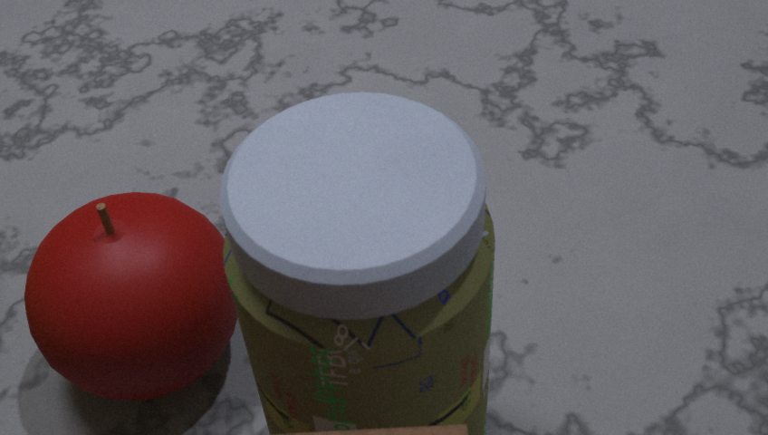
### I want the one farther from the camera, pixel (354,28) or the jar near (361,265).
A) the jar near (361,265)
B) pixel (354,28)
B

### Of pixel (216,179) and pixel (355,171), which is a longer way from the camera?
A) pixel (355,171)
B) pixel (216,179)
B

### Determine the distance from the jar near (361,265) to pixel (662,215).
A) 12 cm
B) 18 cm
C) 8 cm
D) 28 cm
B

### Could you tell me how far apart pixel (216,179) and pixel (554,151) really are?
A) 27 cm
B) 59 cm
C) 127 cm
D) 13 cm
D

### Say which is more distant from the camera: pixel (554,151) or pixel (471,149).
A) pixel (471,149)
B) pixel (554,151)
B

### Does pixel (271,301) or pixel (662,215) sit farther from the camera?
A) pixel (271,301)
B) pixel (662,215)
B

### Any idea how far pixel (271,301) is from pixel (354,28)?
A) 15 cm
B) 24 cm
B

